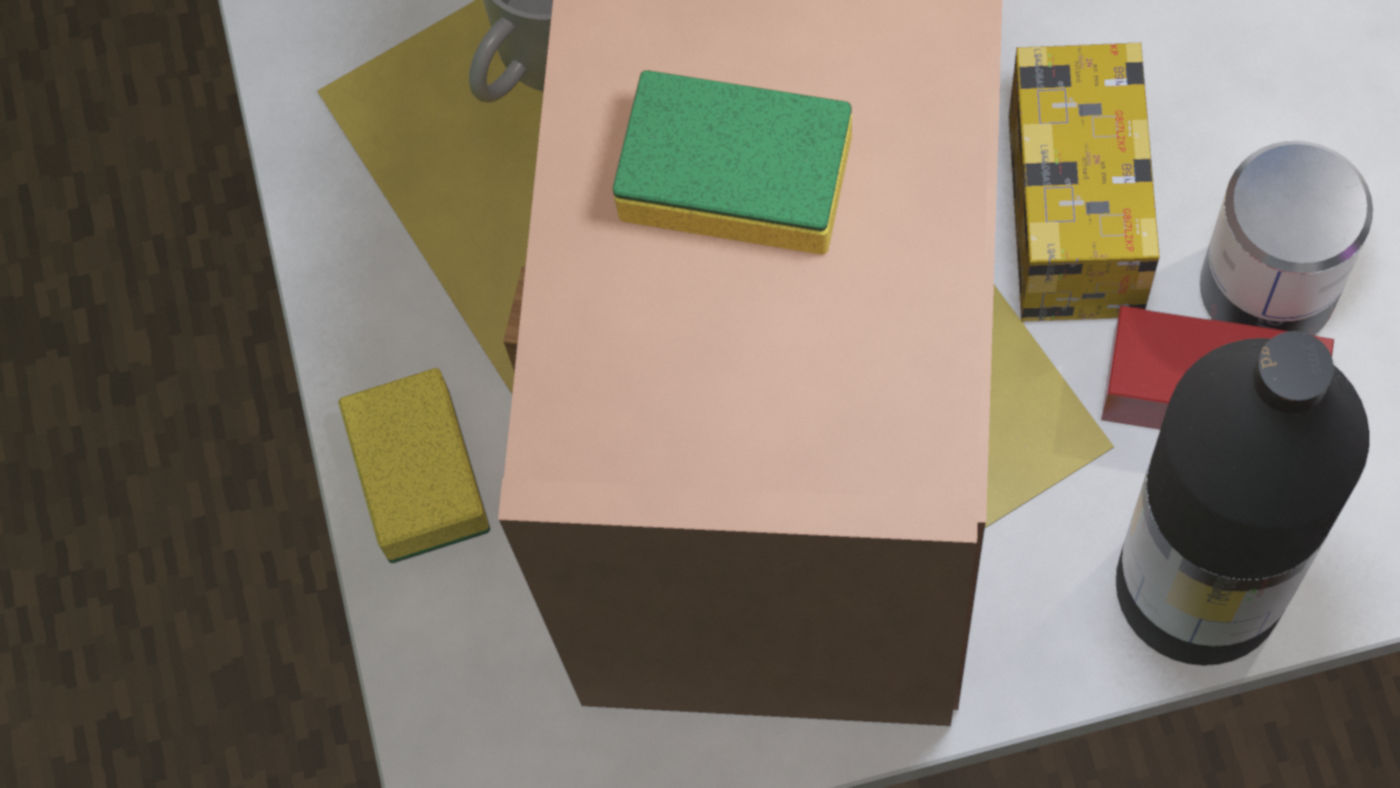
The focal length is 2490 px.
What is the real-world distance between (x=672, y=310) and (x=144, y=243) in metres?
1.38

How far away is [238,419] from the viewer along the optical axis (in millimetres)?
2244

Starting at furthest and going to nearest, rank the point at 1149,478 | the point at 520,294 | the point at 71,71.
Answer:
1. the point at 71,71
2. the point at 520,294
3. the point at 1149,478

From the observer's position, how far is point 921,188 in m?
1.04

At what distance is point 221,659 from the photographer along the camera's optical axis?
216.4 cm

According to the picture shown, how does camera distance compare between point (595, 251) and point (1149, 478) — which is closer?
point (595, 251)

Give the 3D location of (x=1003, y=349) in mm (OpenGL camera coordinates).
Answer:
(164, 24, -1351)

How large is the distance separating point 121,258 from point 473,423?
1.05 m

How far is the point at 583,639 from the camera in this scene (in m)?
1.17

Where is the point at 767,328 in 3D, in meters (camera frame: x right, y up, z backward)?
(0.028, 0.027, -1.024)

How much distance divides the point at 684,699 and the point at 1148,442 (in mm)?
286

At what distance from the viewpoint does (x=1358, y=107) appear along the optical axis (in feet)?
4.57

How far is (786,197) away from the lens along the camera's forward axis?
1.01 meters

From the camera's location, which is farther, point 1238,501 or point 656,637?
point 656,637

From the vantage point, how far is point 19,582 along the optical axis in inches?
86.66

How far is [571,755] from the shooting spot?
50.73 inches

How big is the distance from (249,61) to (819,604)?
0.56m
